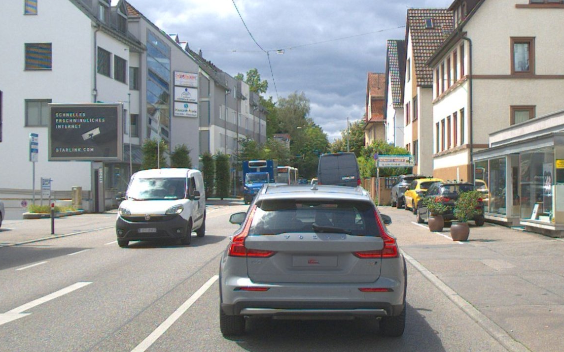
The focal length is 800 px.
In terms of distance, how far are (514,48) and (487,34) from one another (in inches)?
54.4

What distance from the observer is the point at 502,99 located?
34.1 metres

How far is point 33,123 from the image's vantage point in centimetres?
4908

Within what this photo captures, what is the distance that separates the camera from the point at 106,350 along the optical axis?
7429mm

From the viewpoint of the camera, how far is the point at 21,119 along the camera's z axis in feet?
161

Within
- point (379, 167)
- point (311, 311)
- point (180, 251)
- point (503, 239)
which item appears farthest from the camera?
point (379, 167)

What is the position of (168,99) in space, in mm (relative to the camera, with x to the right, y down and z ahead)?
(-8328, -5400, 59573)

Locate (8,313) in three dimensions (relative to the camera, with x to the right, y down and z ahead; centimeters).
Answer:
(-319, 153, 954)

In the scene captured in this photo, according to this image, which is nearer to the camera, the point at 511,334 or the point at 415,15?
the point at 511,334

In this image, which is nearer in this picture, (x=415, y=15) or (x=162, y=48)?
(x=415, y=15)

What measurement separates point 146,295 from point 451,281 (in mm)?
4658

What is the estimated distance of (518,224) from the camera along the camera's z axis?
24178mm

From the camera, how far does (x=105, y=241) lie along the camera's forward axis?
22306 mm

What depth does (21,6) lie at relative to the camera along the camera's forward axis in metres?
49.1

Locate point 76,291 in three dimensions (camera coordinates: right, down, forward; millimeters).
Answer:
(-2885, 1556, 11404)

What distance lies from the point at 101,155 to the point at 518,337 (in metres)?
35.9

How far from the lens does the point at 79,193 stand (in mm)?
40916

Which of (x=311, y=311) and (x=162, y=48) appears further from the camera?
(x=162, y=48)

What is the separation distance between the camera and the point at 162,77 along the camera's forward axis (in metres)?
58.9

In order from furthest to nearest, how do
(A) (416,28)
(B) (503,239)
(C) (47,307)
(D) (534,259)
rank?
(A) (416,28) > (B) (503,239) > (D) (534,259) > (C) (47,307)

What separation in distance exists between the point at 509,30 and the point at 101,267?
2451cm

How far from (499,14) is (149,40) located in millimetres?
30746

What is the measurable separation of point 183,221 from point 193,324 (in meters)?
11.0
